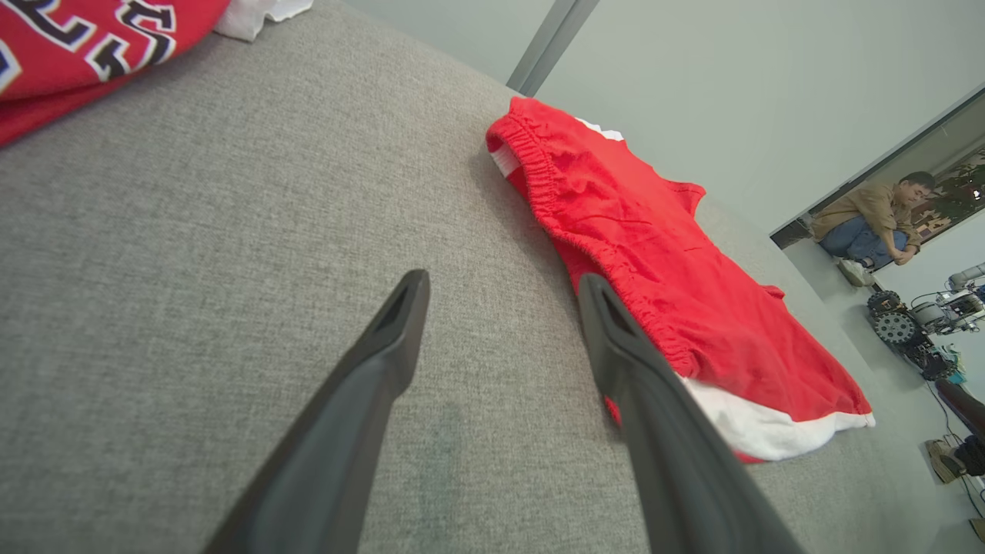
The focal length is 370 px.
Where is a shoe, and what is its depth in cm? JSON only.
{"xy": [859, 278], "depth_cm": 256.7}
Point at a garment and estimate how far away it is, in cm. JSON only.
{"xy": [771, 387], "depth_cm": 21.3}
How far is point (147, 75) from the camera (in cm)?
14.7
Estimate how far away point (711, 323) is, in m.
0.193
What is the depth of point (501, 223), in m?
0.211
